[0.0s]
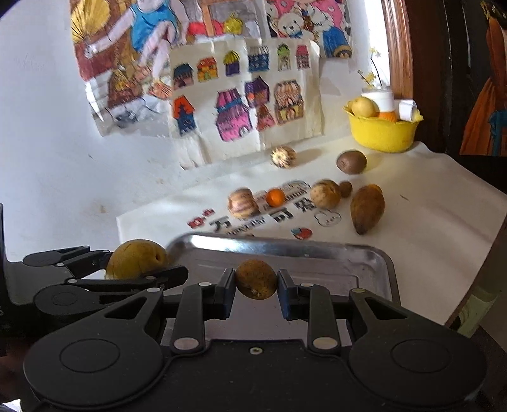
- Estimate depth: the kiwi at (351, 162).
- 428mm.
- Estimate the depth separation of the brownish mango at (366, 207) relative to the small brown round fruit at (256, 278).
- 172mm.
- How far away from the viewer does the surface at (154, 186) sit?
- 478mm.
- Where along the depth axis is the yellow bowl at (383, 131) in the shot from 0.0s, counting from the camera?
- 451mm.
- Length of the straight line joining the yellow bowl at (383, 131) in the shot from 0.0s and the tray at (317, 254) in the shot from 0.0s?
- 354mm.
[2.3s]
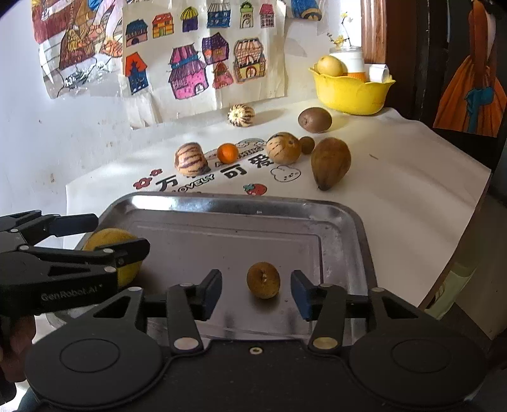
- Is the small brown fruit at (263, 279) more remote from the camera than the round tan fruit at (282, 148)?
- No.
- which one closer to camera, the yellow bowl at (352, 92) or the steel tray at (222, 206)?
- The steel tray.
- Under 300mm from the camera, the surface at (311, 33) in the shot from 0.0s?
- No.
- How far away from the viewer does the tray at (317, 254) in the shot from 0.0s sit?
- 298mm.
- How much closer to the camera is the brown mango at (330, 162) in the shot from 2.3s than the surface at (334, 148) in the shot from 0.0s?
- 293mm.
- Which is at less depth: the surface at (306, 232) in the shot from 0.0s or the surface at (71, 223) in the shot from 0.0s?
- The surface at (306, 232) in the shot from 0.0s.
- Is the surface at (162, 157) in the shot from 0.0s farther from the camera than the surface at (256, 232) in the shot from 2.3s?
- Yes.
